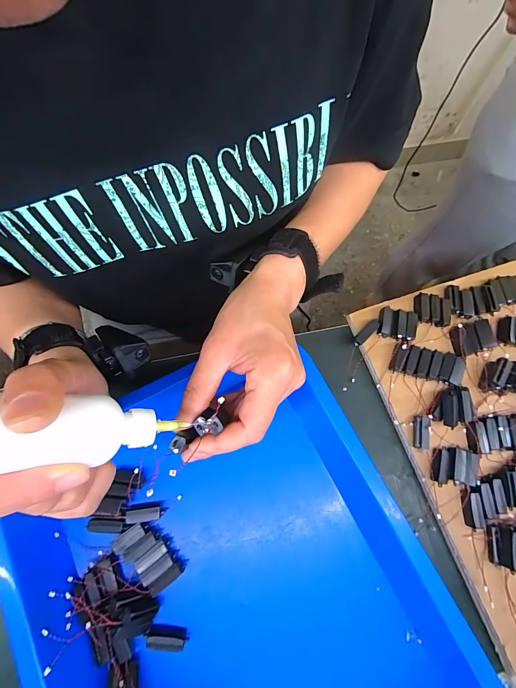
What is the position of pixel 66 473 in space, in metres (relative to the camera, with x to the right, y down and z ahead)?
(-0.084, 0.057, 0.142)

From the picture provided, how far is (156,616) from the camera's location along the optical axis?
247 mm

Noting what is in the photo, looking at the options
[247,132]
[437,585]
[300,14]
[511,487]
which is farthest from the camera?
[511,487]

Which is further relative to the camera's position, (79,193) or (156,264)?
(156,264)

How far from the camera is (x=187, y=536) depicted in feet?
0.880

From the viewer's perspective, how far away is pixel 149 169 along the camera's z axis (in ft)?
0.699

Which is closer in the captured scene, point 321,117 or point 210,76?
point 210,76

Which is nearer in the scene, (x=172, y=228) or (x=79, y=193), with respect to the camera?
(x=79, y=193)

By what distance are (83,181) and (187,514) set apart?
0.263 m

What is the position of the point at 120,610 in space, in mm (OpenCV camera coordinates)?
(-99, 192, 232)

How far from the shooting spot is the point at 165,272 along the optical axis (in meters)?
0.300

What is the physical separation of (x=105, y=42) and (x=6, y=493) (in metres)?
0.207

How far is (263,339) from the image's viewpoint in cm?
21.0

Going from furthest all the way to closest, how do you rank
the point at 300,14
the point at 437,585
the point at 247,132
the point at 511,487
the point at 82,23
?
1. the point at 511,487
2. the point at 437,585
3. the point at 247,132
4. the point at 300,14
5. the point at 82,23

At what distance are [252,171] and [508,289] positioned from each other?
0.283 metres

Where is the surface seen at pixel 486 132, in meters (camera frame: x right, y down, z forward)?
(0.346, -0.321, 0.487)

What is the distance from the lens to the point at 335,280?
27.3 centimetres

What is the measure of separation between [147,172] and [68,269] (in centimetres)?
10.3

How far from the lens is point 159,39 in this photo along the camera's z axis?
155 mm

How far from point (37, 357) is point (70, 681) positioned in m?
0.224

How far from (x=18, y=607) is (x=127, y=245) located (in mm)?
261

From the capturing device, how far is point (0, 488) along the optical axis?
0.426 ft

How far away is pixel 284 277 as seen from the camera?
0.829 ft
